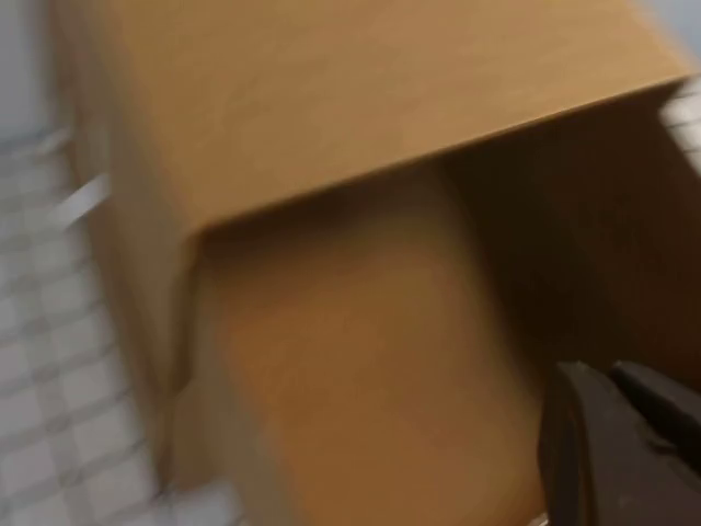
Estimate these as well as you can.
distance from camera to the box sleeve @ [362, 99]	30.5 cm
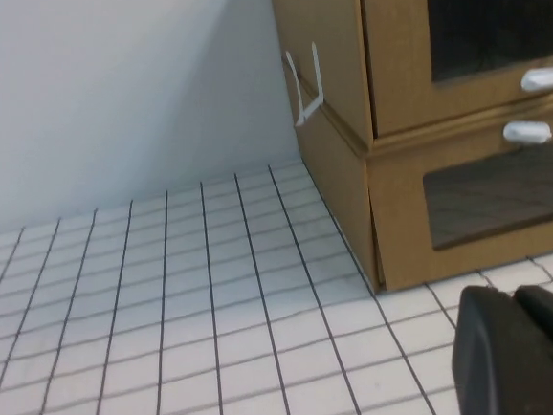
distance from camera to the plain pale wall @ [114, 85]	70.3 cm
